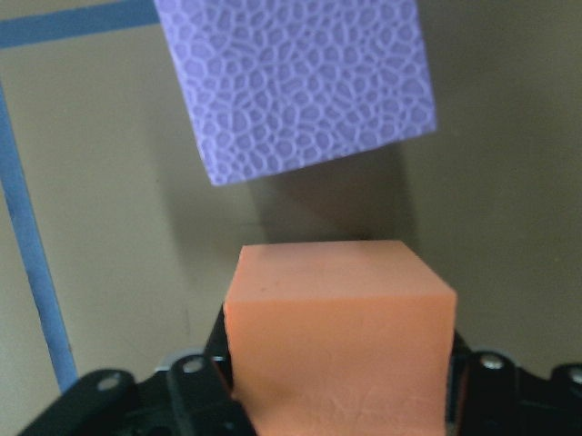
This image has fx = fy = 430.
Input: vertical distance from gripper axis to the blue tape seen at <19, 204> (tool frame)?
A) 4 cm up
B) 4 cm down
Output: A) 4 cm up
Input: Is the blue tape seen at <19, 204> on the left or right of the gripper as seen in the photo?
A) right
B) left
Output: B) left
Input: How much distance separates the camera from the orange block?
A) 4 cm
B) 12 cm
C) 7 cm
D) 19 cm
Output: B) 12 cm
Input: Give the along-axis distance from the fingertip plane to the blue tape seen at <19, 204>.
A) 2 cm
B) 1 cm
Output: A) 2 cm
